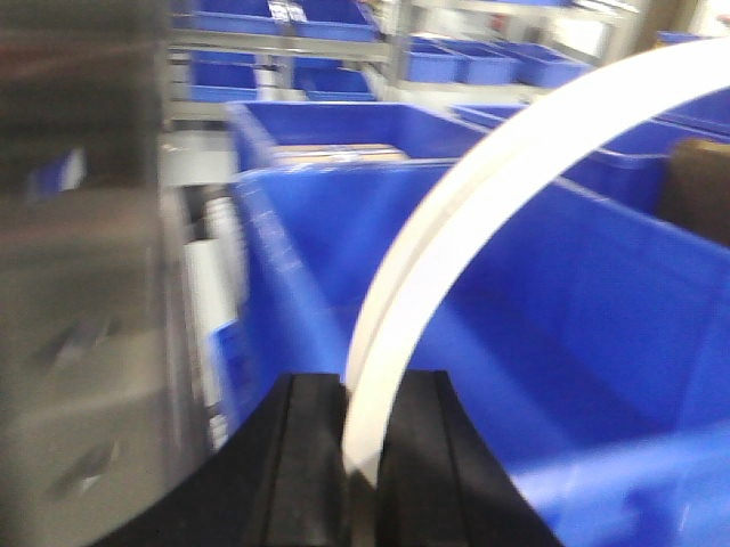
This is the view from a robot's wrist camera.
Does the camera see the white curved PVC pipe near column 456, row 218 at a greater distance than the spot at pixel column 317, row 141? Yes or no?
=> no
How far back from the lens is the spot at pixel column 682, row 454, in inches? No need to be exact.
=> Approximately 8 in.
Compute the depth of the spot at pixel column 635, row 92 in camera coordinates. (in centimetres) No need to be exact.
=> It's 9 cm away.
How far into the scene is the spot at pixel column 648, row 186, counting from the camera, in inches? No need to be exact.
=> About 29 in from the camera.
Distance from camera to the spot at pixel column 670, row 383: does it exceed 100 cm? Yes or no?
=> no
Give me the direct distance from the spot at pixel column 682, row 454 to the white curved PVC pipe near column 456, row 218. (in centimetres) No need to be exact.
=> Somewhere around 18 cm.
